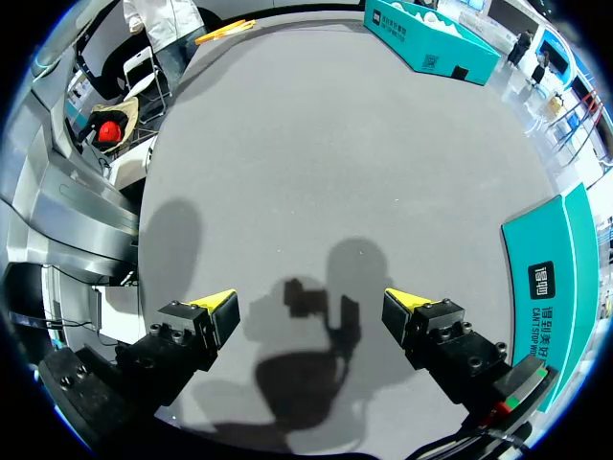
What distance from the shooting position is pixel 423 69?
13.20 inches

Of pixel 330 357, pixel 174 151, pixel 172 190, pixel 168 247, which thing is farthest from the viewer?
pixel 174 151

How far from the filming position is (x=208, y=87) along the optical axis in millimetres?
365

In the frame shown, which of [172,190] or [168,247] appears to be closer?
[168,247]

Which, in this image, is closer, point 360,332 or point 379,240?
point 360,332

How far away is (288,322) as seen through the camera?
0.714 feet

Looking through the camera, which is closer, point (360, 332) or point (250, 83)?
point (360, 332)

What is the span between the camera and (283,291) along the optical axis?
22.9cm

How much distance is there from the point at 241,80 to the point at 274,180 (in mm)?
295

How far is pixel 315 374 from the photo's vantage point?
0.195 m

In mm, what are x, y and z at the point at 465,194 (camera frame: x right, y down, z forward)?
(246, -42, 252)

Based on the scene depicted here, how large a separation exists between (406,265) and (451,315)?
7.28 inches

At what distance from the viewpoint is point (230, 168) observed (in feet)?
0.936

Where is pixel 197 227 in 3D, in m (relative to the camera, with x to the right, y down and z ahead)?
(-0.162, 0.010, 0.260)

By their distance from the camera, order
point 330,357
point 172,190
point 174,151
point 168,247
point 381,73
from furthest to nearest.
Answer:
point 381,73
point 174,151
point 172,190
point 168,247
point 330,357

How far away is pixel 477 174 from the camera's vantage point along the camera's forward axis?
0.261 m

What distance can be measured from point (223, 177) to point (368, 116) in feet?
0.835

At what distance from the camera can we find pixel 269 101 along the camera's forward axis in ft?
1.072

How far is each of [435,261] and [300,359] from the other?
0.211 meters

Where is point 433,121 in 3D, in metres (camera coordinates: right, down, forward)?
(0.229, -0.186, 0.297)

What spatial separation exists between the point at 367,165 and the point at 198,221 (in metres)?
0.255

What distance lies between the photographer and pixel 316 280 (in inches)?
9.11

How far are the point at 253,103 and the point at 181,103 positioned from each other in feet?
0.699
